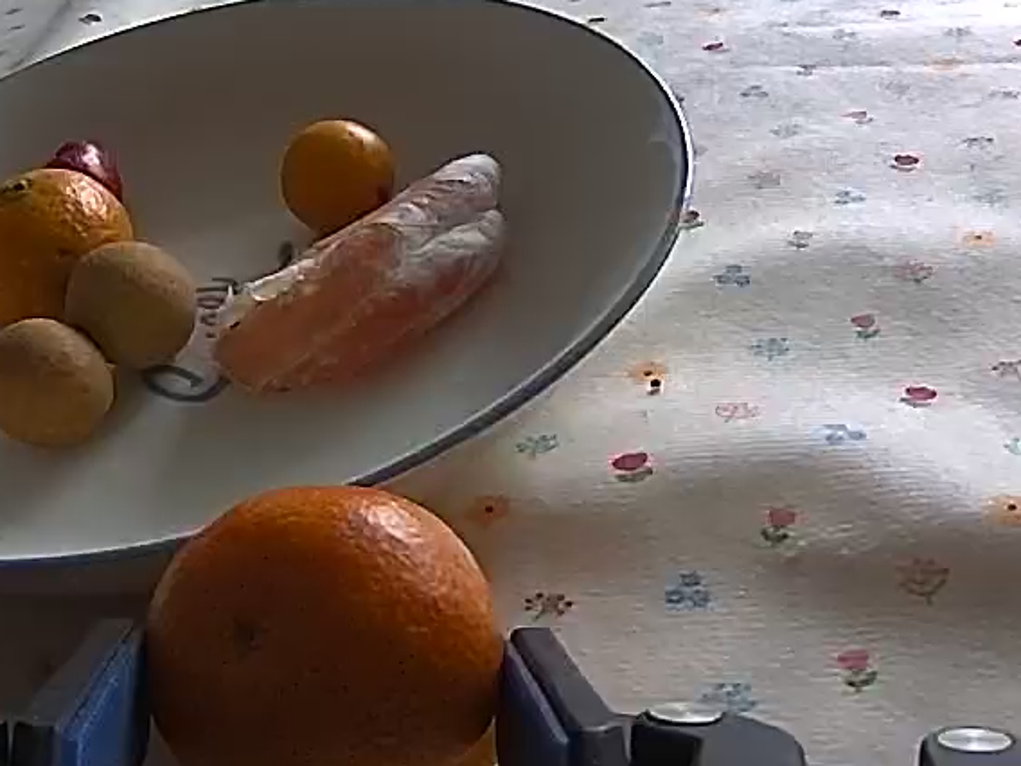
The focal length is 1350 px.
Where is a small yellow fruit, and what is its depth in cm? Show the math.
Position in the image: (45, 382)
Edge pixels: (44, 319), (44, 446)
Size in pixels = 446 - 319 = 127 px
True size ~ 2.5 cm
Distance from the camera = focal length * true size / size in pixels = 1350 * 2.5 / 127 = 26.6 cm
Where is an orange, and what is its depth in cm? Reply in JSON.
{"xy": [326, 633], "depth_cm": 12.9}
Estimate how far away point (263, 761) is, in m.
0.130
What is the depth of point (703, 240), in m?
0.283
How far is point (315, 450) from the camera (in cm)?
24.4
